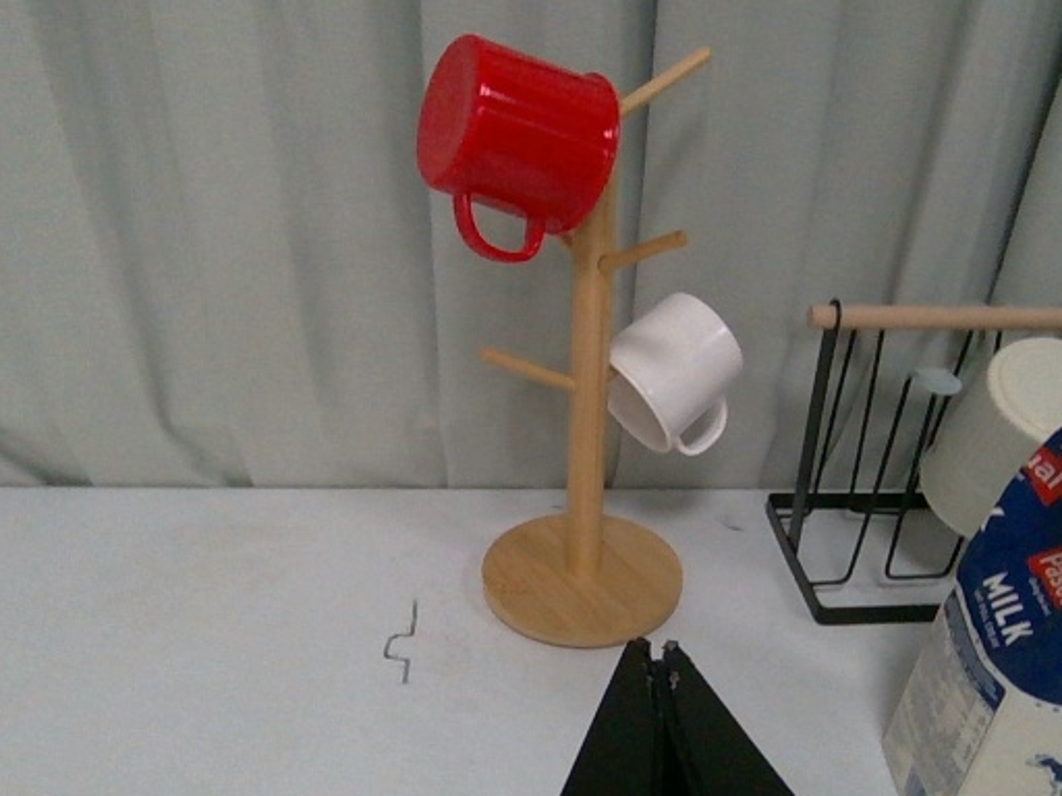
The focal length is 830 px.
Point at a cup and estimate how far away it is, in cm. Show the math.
Location: (675, 361)
Edge pixels: (626, 429), (727, 327)
Apparent size = √((727 - 626)² + (429 - 327)²) = 144 px
Actual size ≈ 8.5 cm
Depth = focal length × actual size / apparent size = 830 × 8.5 / 144 = 49.0 cm
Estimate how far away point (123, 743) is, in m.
0.414
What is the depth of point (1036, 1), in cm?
43.2
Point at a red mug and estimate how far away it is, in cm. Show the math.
Location: (517, 129)
Edge pixels: (479, 254), (540, 60)
Apparent size = √((540 - 479)² + (254 - 60)²) = 203 px
Actual size ≈ 8.4 cm
Depth = focal length × actual size / apparent size = 830 × 8.4 / 203 = 34.3 cm
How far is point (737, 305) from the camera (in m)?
0.527
